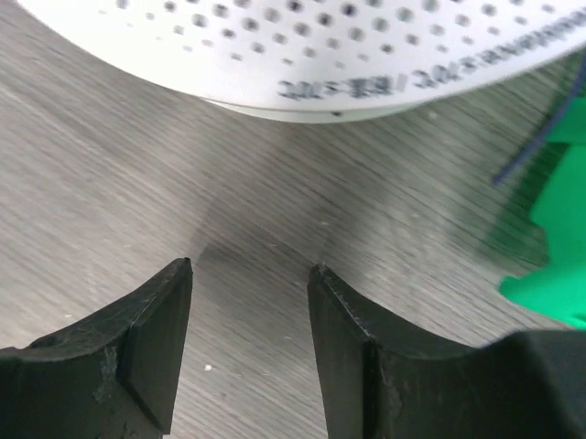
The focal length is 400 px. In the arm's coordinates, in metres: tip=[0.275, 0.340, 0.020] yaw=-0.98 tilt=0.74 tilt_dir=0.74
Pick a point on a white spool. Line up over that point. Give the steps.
White spool: pixel (286, 59)
Going straight down, the gripper lands at: (250, 267)
Gap right in the picture ≈ 0.017 m
Gap up in the picture ≈ 0.060 m
Picture right, in the arm's axes = (cos(yaw), sin(yaw)) = (cos(-0.98), sin(-0.98)) = (0.557, -0.830)
Picture up, in the arm's axes = (-sin(yaw), cos(yaw)) = (0.830, 0.557)
Move = gap right * picture right + gap up * picture up = 0.017 * (0.557, -0.830) + 0.060 * (0.830, 0.557) = (0.059, 0.019) m
New position = tip + move = (0.275, 0.340) + (0.059, 0.019) = (0.334, 0.359) m
Length of the move = sqrt(0.059^2 + 0.019^2) = 0.062 m
Lined up before the move (within 0.02 m)? 0.062 >= 0.02, so no
